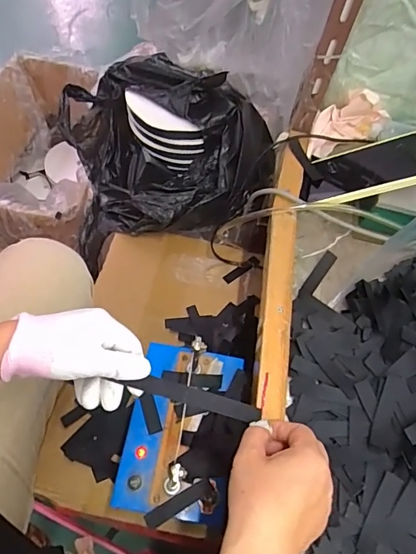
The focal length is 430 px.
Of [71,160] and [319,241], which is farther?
[71,160]

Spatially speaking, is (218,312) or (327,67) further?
(218,312)

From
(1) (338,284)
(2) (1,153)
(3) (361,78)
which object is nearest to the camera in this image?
(1) (338,284)

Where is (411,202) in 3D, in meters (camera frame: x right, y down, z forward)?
(0.241, -0.088, 0.512)

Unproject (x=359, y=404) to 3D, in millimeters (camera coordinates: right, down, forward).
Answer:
(149, 126, 426)

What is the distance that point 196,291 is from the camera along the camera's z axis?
26.93 inches

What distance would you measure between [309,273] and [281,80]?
1.087ft

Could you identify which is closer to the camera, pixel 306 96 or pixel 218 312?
pixel 306 96

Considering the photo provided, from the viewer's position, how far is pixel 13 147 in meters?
1.132

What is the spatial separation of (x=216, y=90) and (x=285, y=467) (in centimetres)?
64.2

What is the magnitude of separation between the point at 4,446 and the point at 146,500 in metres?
0.160

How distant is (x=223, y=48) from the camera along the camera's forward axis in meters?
0.729

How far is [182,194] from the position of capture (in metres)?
0.697

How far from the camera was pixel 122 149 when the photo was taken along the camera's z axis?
2.624 feet

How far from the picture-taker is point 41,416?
0.510 metres

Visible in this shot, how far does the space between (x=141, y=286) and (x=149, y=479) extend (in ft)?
1.027

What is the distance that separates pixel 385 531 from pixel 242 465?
0.511ft

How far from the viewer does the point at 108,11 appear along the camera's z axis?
1.868m

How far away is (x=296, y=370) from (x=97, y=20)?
6.192 feet

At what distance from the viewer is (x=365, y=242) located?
0.543 meters

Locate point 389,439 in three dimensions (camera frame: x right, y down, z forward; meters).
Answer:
(0.170, 0.153, 0.407)

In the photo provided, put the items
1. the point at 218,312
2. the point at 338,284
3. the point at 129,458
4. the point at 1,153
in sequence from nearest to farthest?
1. the point at 129,458
2. the point at 338,284
3. the point at 218,312
4. the point at 1,153

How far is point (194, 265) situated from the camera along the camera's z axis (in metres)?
0.712
